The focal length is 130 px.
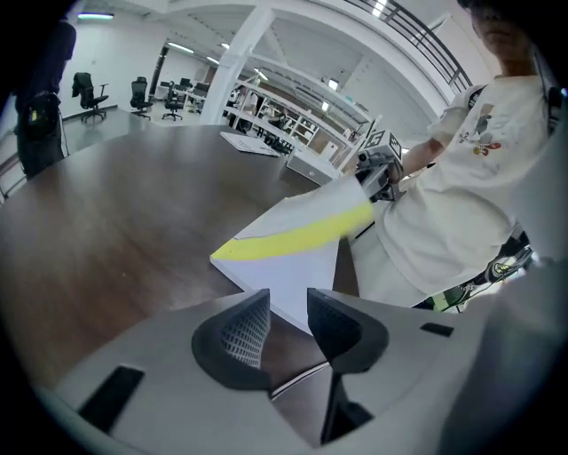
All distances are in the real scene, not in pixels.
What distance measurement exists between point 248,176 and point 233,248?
0.858 feet

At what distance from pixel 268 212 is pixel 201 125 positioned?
2.094 feet

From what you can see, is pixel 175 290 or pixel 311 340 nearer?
pixel 175 290

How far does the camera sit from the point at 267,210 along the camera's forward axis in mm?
315

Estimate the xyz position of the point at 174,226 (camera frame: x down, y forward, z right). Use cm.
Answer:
(0.3, 17.0, -17.2)

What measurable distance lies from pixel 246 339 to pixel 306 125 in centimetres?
696.1

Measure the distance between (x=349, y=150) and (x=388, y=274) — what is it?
1.931 m

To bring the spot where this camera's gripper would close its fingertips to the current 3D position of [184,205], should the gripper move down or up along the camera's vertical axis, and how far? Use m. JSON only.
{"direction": "up", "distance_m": 0.087}

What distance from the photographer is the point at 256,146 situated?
0.616 metres

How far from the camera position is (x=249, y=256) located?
19.9cm

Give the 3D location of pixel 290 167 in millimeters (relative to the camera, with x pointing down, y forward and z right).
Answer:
(-284, 636, 21)

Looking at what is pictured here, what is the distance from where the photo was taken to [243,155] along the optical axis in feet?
1.549

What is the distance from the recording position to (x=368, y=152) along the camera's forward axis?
26.4cm

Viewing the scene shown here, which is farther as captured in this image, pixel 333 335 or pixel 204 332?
pixel 333 335

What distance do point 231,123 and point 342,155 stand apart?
84.64 inches

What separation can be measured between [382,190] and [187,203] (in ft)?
1.363

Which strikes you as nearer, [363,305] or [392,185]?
[363,305]

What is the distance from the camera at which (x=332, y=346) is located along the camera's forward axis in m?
0.076

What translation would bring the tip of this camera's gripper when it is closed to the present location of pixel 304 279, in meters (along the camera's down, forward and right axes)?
(0.045, 0.118, 0.025)

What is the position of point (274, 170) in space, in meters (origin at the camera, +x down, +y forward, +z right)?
(-0.220, 0.519, -0.047)

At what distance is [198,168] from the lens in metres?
0.290

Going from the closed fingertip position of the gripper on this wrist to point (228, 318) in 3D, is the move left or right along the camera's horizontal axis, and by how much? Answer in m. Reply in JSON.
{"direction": "left", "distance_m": 0.039}

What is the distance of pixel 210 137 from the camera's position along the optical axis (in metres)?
0.461

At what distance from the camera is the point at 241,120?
2177 millimetres

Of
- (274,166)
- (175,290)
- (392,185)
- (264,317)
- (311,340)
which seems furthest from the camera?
(274,166)

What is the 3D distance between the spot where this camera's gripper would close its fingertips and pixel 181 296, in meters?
0.134

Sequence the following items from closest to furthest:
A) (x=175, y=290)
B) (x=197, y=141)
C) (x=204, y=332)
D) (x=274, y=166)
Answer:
1. (x=204, y=332)
2. (x=175, y=290)
3. (x=197, y=141)
4. (x=274, y=166)
